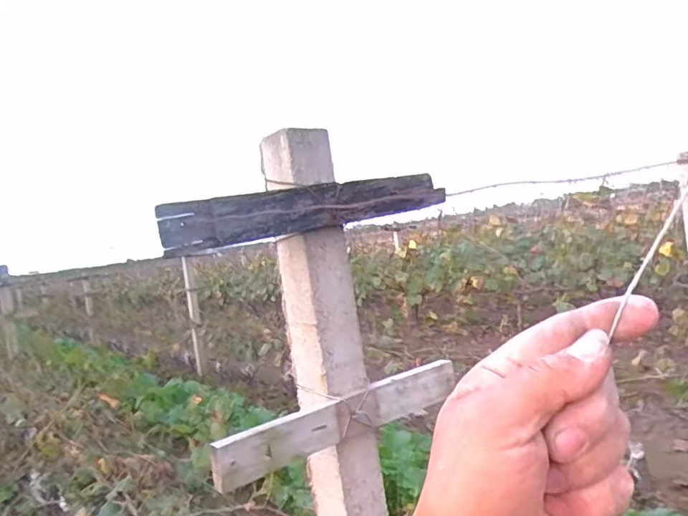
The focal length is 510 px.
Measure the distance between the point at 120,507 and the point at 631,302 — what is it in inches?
84.10

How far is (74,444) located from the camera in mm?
2307

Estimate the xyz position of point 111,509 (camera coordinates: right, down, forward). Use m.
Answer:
(-0.869, 0.939, 1.903)

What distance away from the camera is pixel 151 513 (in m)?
1.904

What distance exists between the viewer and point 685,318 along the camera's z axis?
7.958 feet

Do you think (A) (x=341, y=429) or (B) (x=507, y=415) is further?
(A) (x=341, y=429)

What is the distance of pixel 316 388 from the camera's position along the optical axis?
3.049 feet

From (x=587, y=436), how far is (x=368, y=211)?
0.754 meters

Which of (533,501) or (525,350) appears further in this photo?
(525,350)

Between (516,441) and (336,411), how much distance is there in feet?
2.416

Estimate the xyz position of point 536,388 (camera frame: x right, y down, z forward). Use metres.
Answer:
(0.079, 0.054, 0.210)

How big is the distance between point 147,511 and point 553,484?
2057 mm

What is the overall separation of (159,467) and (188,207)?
1773 millimetres

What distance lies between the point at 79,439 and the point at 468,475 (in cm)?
260.0

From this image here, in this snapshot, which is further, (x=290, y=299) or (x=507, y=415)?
(x=290, y=299)

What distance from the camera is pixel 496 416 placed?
8.09 inches

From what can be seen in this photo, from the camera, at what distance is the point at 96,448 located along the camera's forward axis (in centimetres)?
236.2

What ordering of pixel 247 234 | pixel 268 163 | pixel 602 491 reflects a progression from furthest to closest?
pixel 268 163 → pixel 247 234 → pixel 602 491

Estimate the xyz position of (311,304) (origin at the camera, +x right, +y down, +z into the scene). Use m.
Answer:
(-0.059, 0.085, 0.925)

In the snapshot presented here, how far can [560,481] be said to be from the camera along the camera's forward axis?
0.732 feet

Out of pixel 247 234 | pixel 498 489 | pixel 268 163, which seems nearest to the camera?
pixel 498 489

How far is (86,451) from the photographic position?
236.6 cm

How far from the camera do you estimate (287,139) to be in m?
0.853
